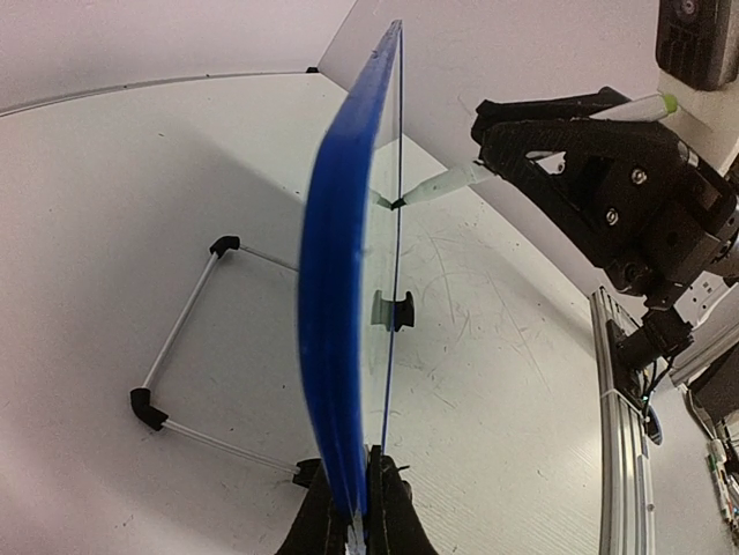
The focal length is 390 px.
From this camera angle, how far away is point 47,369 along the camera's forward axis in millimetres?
170

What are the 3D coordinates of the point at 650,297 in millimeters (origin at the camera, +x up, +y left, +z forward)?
(-12, -129, 142)

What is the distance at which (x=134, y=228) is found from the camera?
269mm

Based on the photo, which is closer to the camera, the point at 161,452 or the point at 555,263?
the point at 161,452

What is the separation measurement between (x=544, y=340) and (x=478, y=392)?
0.190 m

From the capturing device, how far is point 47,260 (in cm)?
20.9

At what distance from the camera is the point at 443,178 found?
0.506 ft

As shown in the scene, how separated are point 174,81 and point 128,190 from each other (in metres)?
0.273

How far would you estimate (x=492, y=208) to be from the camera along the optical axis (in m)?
0.707

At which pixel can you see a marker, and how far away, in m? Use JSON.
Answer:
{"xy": [445, 184], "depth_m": 0.155}

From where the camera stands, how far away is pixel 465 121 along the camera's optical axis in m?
0.691

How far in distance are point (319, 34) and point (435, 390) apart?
679 millimetres

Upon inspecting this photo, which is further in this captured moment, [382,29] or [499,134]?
[382,29]

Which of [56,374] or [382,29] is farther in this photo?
[382,29]

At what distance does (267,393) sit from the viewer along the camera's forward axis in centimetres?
24.0

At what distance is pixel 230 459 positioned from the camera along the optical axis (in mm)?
198

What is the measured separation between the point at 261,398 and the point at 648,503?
47.1cm

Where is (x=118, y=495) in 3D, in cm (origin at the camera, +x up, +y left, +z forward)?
(-11.4, 12.3, 15.1)

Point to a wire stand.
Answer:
(180,325)
